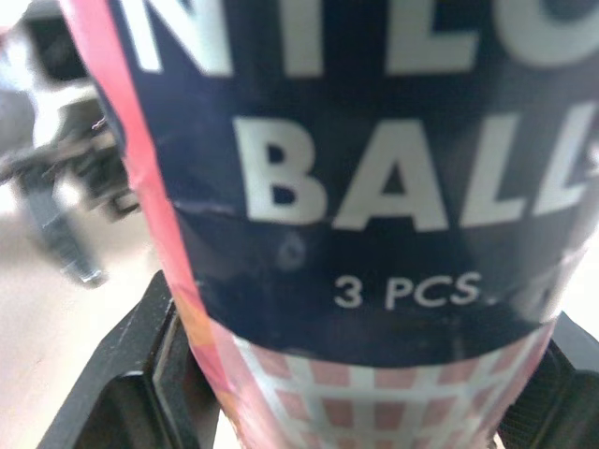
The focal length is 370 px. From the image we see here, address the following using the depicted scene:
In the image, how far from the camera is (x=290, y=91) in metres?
0.036

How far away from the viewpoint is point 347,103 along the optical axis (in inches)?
1.47

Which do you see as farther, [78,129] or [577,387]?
[78,129]

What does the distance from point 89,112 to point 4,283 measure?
0.127 meters

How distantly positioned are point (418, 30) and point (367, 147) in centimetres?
1.2

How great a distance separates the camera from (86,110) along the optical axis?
0.165m

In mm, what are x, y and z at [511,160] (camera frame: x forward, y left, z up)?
(41, -24, 7)

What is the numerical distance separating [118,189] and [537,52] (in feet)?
0.623

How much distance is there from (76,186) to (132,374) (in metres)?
0.151

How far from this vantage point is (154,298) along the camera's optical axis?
0.220 feet

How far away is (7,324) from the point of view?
7.39 inches

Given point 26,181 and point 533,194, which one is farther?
point 26,181

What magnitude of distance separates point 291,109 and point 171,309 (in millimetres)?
44

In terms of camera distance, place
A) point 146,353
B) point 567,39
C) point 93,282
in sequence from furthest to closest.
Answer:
point 93,282 > point 146,353 > point 567,39

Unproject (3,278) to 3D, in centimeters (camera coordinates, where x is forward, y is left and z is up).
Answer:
(21.8, 18.0, -3.3)

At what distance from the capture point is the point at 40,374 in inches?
6.38

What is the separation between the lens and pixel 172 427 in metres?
0.060

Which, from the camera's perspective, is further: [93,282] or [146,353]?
[93,282]

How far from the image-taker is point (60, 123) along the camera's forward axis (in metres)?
0.161

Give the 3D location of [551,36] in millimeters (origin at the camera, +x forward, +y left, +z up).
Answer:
(36, -25, 18)

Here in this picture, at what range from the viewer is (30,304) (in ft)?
0.654

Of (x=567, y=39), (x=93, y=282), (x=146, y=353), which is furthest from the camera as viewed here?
(x=93, y=282)
